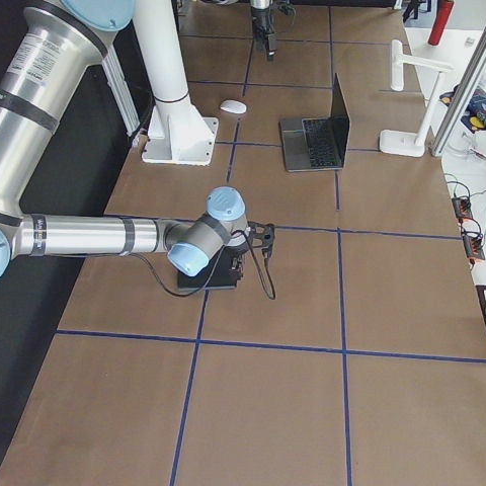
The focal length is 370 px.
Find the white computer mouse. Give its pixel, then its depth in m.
(227, 105), 1.590 m
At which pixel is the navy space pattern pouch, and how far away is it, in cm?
(483, 111), 172.3 cm
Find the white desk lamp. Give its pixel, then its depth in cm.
(392, 142), 145.2 cm
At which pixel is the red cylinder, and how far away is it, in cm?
(439, 21), 203.9 cm
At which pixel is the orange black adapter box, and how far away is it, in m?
(463, 208), 1.379 m
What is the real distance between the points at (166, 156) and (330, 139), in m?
0.64
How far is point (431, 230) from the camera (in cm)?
123.8
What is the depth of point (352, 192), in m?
1.33
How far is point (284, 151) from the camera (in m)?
1.45
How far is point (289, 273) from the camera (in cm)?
114.5
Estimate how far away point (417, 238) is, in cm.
122.1
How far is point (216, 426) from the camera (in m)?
0.90
